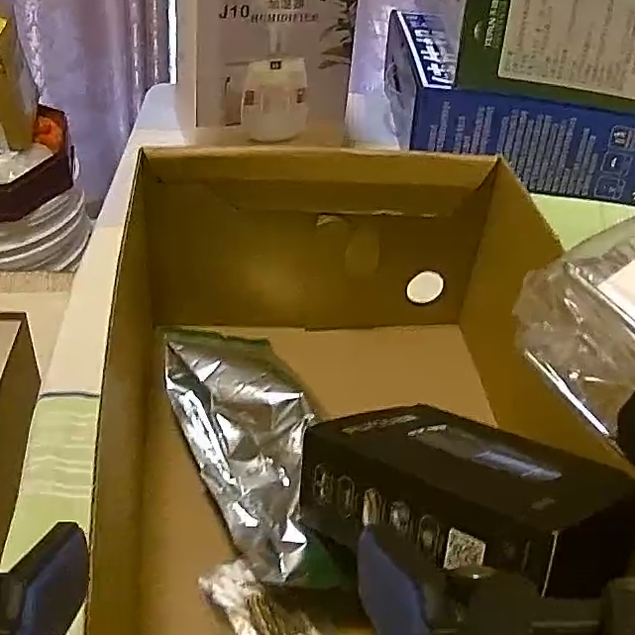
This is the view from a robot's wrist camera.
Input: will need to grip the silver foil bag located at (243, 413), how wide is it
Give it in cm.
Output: To fit around the silver foil bag located at (243, 413), the fingers should spread 6.5 centimetres.
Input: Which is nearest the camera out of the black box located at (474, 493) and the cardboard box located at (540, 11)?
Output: Between the black box located at (474, 493) and the cardboard box located at (540, 11), the one more in the foreground is the black box.
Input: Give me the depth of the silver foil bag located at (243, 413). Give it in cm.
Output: In this image, the depth of the silver foil bag located at (243, 413) is roughly 37.5 centimetres.
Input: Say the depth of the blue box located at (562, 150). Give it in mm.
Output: Along the camera's viewing axis, the blue box located at (562, 150) is 586 millimetres out.
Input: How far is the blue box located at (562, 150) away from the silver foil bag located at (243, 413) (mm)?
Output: A straight line from the blue box located at (562, 150) to the silver foil bag located at (243, 413) would be 414 millimetres long.
